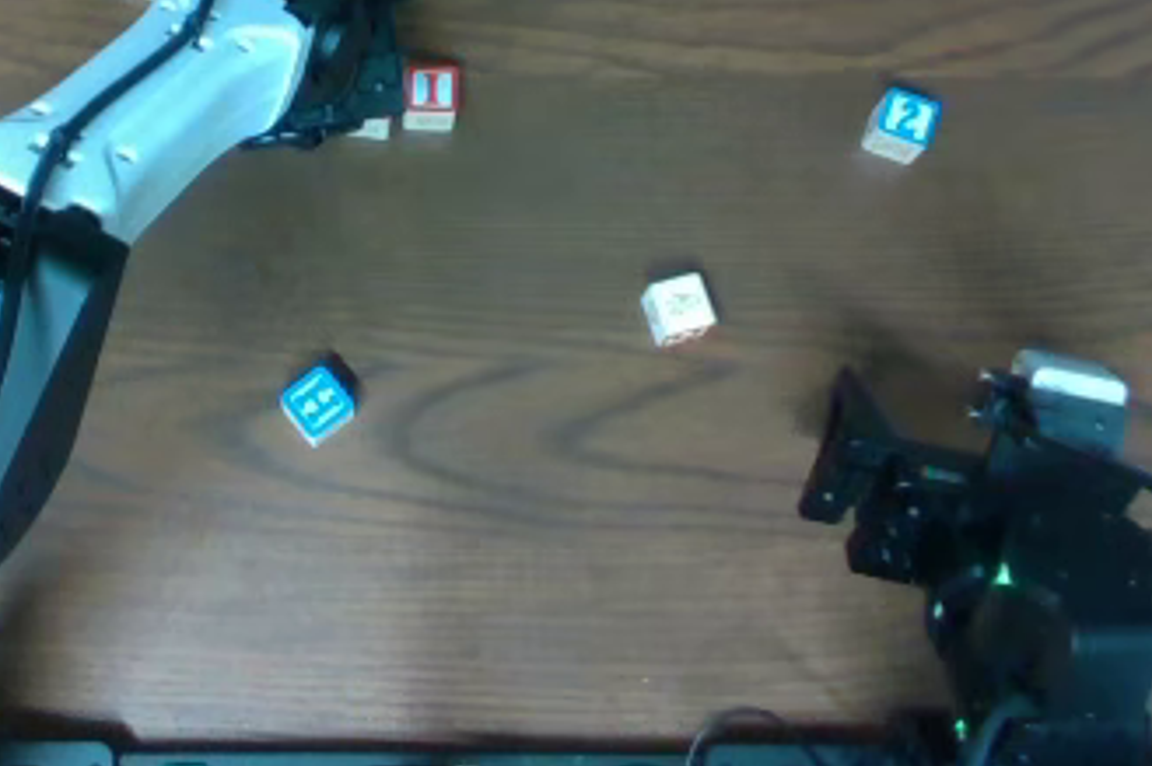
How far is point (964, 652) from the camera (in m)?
0.670
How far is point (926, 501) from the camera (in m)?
0.718
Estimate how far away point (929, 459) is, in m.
0.723
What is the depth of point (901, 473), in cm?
71.6
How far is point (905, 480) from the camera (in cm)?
71.3
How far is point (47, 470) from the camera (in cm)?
53.6
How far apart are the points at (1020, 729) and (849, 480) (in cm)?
15.1
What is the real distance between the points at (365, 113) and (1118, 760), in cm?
45.0
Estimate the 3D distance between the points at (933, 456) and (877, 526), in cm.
4.1
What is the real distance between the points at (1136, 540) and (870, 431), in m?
0.136
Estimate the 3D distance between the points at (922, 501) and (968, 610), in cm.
5.0
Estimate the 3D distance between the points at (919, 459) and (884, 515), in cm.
3.0
